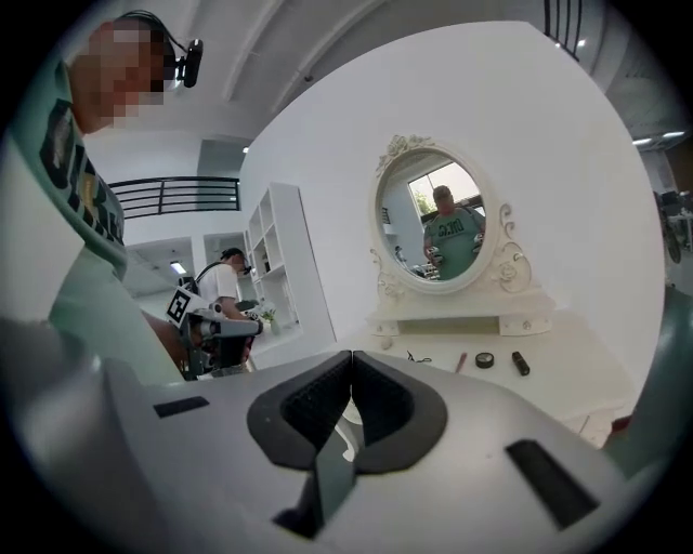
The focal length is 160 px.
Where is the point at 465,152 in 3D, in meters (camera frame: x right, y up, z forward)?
(0.445, 0.466, 0.458)

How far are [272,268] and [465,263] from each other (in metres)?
1.340

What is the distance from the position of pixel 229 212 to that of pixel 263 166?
1.644m

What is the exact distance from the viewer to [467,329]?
0.535m

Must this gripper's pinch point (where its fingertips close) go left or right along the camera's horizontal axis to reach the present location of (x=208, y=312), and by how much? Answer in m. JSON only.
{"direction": "left", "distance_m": 0.247}

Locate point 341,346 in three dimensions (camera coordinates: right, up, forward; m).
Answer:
(-0.033, -0.349, 0.740)

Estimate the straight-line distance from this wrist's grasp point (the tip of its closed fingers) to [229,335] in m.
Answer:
0.230

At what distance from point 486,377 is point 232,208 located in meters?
4.272

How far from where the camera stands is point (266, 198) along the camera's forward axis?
122.5cm

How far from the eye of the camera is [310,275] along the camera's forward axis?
1237 millimetres

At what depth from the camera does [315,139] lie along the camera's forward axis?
103.0cm

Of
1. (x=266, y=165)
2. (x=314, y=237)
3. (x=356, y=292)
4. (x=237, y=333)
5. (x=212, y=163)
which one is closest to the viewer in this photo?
(x=237, y=333)

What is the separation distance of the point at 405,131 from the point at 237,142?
5000 millimetres

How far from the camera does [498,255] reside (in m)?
0.462

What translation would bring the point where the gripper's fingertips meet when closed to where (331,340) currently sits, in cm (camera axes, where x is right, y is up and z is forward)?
(-12.8, -48.4, 114.9)

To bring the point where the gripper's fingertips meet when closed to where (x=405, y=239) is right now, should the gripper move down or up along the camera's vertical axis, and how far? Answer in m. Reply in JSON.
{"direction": "up", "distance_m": 0.214}

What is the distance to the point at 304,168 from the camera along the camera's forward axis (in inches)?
46.54

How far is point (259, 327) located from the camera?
9.90 inches

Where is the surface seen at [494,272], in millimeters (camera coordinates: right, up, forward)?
(532, 6, 480)

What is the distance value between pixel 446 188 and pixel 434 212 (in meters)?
0.112

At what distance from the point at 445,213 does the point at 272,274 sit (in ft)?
4.656

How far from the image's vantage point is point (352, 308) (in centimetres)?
106.2

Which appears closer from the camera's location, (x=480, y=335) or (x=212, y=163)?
(x=480, y=335)

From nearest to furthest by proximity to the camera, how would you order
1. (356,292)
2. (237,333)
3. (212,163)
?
(237,333)
(356,292)
(212,163)

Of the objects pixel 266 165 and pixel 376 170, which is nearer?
pixel 376 170

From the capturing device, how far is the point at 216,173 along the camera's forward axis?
2.771 meters

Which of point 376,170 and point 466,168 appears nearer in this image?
point 466,168
